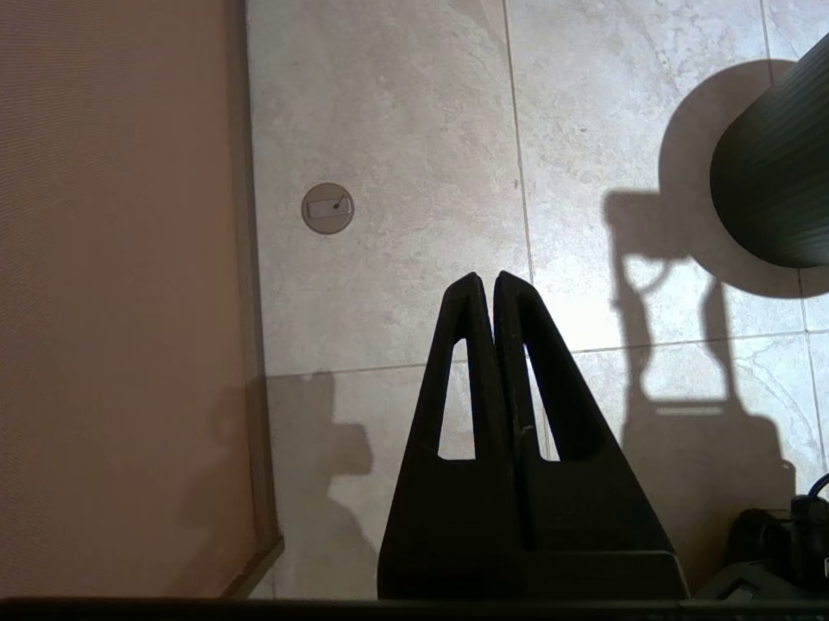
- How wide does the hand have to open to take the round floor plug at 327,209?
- 6.0 centimeters
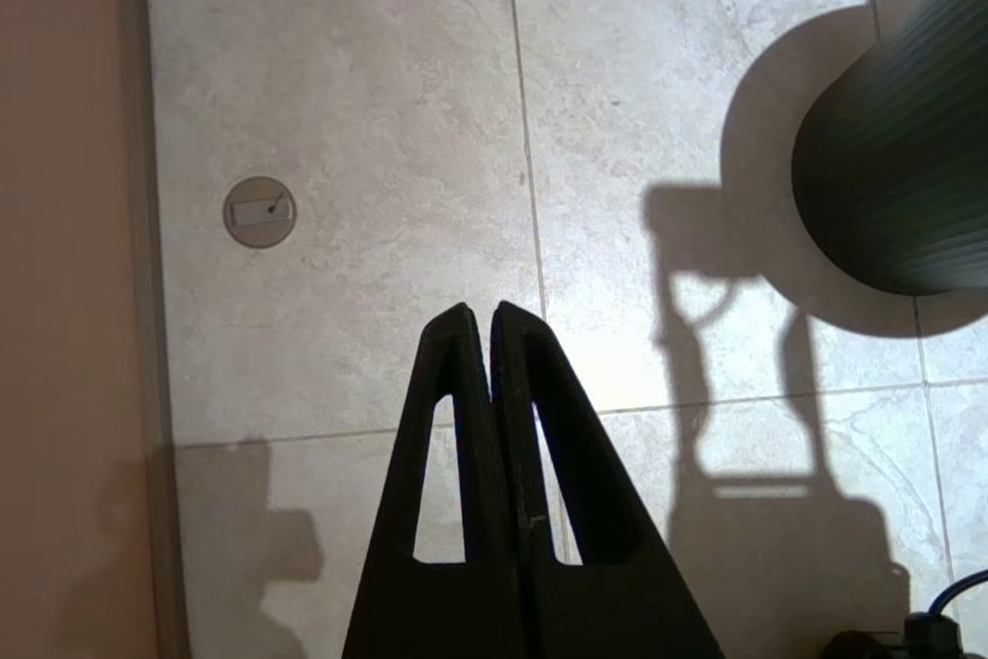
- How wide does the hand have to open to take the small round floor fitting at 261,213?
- 6.0 centimeters
